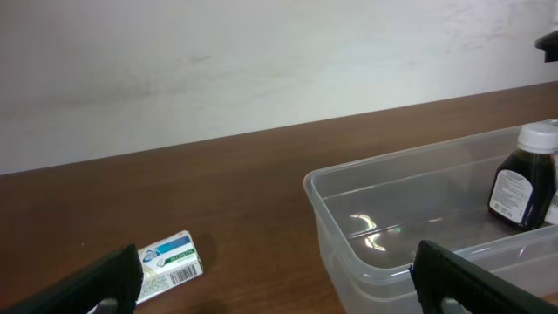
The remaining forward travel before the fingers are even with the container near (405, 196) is 7.7 inches.
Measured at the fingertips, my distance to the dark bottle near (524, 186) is 12.4 inches.
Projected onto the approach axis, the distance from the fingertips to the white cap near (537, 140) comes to 7.1 inches.
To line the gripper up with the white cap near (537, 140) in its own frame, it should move 9.8 inches to the right and 1.3 inches down.
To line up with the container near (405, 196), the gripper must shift right.
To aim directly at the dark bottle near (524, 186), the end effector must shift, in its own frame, down.
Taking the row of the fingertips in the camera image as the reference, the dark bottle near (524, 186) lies above it.
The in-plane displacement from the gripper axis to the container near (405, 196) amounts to 5.6 inches to the right and 4.2 inches down.
